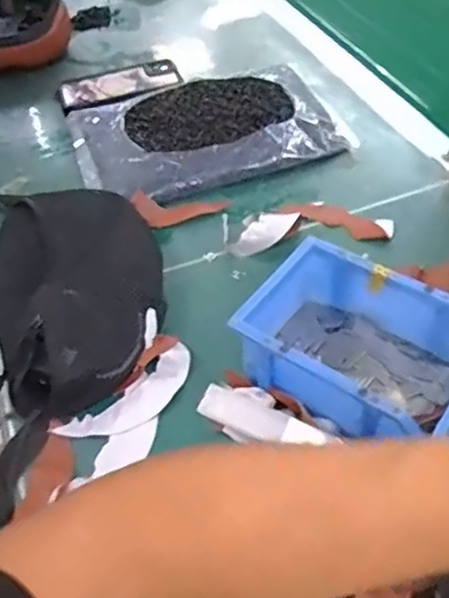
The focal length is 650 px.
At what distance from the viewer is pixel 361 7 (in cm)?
141.1

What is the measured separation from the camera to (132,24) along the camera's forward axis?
3.594ft

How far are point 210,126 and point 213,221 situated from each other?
149 mm

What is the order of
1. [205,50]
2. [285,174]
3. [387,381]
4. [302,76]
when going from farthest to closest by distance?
[205,50] → [302,76] → [285,174] → [387,381]

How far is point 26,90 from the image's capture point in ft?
3.161

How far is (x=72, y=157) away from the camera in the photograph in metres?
0.794

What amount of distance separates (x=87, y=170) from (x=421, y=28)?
921 mm

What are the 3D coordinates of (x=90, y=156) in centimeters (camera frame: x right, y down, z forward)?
(-16.3, -17.4, 78.3)

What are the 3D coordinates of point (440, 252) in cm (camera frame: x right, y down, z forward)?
(20.7, -4.6, 64.3)

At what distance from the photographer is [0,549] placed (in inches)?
11.23

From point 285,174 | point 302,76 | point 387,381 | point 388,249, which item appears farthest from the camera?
point 302,76

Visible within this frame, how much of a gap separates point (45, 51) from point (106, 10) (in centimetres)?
18.0

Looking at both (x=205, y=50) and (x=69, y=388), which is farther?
(x=205, y=50)

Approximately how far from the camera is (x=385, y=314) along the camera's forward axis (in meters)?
0.541

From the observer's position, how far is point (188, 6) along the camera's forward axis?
3.993 feet

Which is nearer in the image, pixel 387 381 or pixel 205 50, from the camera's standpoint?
pixel 387 381

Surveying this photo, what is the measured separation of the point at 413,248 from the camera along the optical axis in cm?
64.3

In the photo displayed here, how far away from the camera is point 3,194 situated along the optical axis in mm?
749

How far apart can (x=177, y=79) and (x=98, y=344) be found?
49.0cm

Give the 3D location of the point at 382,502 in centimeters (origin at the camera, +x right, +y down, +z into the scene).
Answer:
(6.5, 8.4, 28.1)

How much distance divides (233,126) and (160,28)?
50.0cm

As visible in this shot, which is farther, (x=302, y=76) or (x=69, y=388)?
(x=302, y=76)

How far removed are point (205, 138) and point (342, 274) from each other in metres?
0.296
